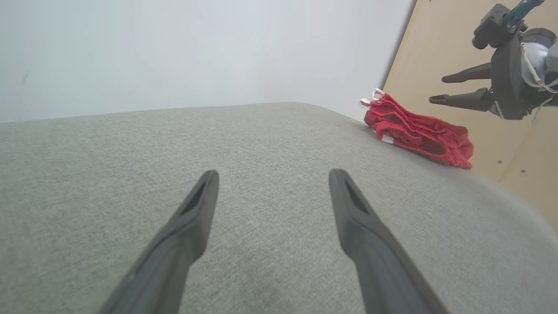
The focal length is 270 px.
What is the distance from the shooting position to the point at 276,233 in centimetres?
16.5

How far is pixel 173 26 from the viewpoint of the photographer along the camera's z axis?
0.477 m

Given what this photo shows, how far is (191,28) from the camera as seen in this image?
19.87 inches

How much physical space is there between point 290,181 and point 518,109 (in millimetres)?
298

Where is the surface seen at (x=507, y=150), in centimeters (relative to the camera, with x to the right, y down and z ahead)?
(77.9, -2.4, 91.5)

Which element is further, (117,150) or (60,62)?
(60,62)

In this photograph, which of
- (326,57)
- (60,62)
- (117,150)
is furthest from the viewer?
(326,57)

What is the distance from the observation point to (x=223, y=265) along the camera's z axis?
5.15 inches

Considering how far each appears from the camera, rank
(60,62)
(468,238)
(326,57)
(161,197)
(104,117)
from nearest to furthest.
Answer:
(161,197) < (468,238) < (104,117) < (60,62) < (326,57)

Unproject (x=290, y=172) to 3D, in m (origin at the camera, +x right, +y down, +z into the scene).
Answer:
(0.011, 0.015, 0.247)

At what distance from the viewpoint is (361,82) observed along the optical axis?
3.451 ft

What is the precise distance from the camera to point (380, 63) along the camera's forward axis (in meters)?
1.105

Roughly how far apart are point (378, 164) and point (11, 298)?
334 millimetres

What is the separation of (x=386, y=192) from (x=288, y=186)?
110mm

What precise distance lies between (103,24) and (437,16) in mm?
1055

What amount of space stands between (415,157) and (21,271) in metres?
0.439

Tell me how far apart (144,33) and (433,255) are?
0.502m

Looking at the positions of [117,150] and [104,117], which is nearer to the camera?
[117,150]

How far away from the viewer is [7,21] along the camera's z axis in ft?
1.005

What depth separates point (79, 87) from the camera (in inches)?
15.51

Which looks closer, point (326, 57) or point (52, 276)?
point (52, 276)

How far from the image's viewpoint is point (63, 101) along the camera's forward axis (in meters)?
0.382

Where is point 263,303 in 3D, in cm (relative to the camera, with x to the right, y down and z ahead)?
(-0.7, 6.7, 11.9)
